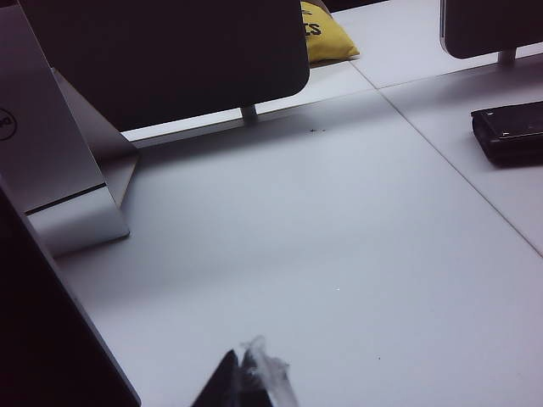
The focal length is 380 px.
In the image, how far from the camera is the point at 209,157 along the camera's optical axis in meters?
0.515

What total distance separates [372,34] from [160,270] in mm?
798

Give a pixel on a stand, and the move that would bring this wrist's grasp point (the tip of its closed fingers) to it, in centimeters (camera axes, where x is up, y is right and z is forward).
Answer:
[83, 222], offset (1.8, -17.6, 27.7)

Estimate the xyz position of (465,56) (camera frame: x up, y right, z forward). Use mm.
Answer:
(220, 284, 583)

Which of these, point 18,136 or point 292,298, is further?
point 18,136

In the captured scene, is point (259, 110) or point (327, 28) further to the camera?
point (327, 28)

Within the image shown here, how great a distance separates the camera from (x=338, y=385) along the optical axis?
8.86 inches

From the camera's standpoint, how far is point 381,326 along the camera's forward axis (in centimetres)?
25.2

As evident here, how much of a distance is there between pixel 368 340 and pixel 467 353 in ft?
0.185

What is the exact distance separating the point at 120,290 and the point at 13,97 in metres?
0.177

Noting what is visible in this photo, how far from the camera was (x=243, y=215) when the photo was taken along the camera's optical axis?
15.25 inches

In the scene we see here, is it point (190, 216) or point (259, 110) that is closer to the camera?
point (190, 216)

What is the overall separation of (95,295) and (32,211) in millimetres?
103

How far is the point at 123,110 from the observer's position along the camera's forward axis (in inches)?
22.71

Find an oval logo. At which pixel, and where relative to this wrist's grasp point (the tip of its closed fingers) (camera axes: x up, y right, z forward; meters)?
[7, 123], offset (0.101, -0.209, 0.217)

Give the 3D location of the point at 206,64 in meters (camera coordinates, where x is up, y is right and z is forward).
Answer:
(0.197, -0.099, 0.552)

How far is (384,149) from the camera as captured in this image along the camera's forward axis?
0.445m

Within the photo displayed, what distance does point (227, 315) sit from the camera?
11.18 inches

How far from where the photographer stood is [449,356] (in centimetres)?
22.7
